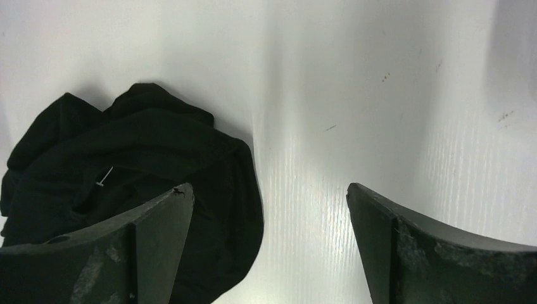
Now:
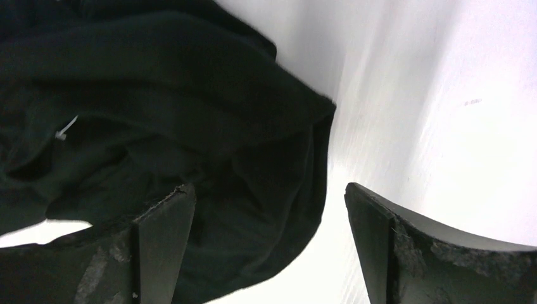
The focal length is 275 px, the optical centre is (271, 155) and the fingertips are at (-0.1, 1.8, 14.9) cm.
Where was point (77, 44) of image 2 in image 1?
[107, 133]
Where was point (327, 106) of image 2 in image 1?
[235, 143]
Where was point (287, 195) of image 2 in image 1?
[226, 203]
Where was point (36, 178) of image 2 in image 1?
[88, 213]
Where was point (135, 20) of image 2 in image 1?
[133, 116]
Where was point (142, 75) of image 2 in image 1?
[138, 143]
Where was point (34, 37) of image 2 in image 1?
[89, 133]
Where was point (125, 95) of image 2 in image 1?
[130, 155]
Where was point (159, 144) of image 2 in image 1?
[151, 180]
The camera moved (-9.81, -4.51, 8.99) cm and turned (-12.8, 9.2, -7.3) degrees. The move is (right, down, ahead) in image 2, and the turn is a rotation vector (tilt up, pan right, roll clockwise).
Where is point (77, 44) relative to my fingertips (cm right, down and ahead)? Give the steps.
Match in image 1: (107, 133)
Lens distortion: small
Corrected for the turn = (107, 133) rotated by (12.8, -9.2, 7.3) degrees = (37, 34)
Parallax in x = 37 - 77 = -40 px
Pixels from centre = 37 - 271 = -234 px
Depth = (focal length · move right - pixels from centre · move ahead) / parallax = (275 · (-9.81) - (-234) · 8.99) / (-40) = (-2697.75 - (-2103.66)) / (-40) = -594.09 / (-40) = 14.9 cm
Right of the camera = (x - centre x) · depth / focal length = (77 - 271) · 14.9 / 275 = -10.5 cm
Down from the camera = (y - centre y) · depth / focal length = (44 - 155) · 14.9 / 275 = -6.0 cm
From the fingertips = (right, down, depth) - fingertips = (-10.5, -6.0, 14.9) - (-0.1, 1.8, 14.9) = (-10.4, -7.8, 0.0) cm
Between the fingers? no
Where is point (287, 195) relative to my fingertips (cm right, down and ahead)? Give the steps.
Match in image 1: (226, 203)
Lens distortion: small
Corrected for the turn = (226, 203) rotated by (12.8, -9.2, 7.3) degrees = (178, 133)
Parallax in x = 178 - 287 = -109 px
Pixels from centre = 178 - 271 = -93 px
Depth = (focal length · move right - pixels from centre · move ahead) / parallax = (275 · (-9.81) - (-93) · 8.99) / (-109) = (-2697.75 - (-836.07)) / (-109) = -1861.68 / (-109) = 17.1 cm
Right of the camera = (x - centre x) · depth / focal length = (287 - 271) · 17.1 / 275 = 1.0 cm
Down from the camera = (y - centre y) · depth / focal length = (195 - 155) · 17.1 / 275 = 2.5 cm
From the fingertips = (right, down, depth) - fingertips = (1.0, 2.5, 17.1) - (-0.1, 1.8, 14.9) = (1.1, 0.7, 2.2) cm
Between the fingers? no
